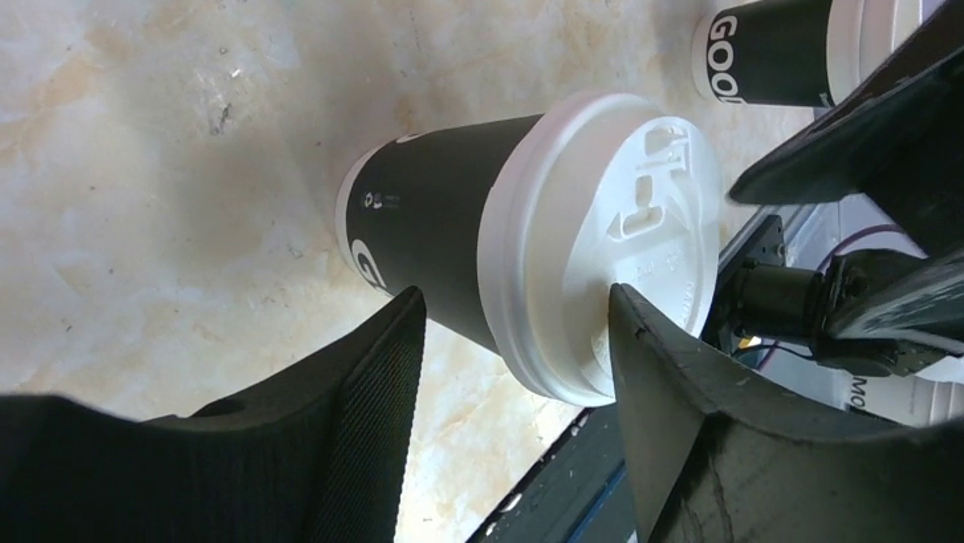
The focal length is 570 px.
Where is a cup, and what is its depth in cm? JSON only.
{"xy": [508, 214], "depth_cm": 13.4}
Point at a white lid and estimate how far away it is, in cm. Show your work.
Location: (602, 210)
Opposite edges: (586, 403), (610, 95)
Size in pixels = √((610 − 586)² + (403 − 95)²) = 309 px
Actual size ≈ 8.0 cm
Distance = focal length × actual size ÷ size in pixels = 570 × 8.0 ÷ 309 = 14.8 cm
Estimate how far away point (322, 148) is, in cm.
21.2
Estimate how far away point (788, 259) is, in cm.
60.2
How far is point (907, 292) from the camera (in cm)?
14.6
